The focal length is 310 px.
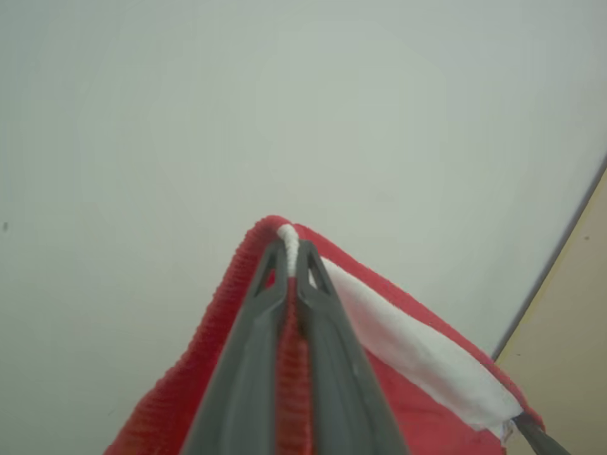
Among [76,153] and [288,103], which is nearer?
[76,153]

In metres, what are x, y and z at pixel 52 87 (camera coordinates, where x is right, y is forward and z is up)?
(-0.231, 0.260, 0.130)

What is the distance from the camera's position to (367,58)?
0.467m

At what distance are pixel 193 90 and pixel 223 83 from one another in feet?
0.138

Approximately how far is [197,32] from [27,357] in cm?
41.4

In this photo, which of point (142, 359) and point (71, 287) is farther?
point (142, 359)

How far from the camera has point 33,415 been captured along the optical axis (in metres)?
0.311

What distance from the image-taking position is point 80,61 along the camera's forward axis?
26.9 cm

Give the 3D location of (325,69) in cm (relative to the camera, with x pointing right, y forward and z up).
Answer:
(3.1, 44.2, 22.3)

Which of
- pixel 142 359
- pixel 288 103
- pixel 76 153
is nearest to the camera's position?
pixel 76 153

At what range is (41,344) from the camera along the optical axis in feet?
0.988

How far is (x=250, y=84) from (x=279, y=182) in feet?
0.451

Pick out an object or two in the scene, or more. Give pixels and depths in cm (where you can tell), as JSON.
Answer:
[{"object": "pale plain wall", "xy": [189, 127], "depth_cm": 35.7}, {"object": "garment", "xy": [416, 354]}]

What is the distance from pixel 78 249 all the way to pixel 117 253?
0.126 feet

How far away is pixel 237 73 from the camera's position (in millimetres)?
384

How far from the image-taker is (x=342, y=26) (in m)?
0.435

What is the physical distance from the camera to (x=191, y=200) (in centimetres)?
37.2

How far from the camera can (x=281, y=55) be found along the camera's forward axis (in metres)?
0.410
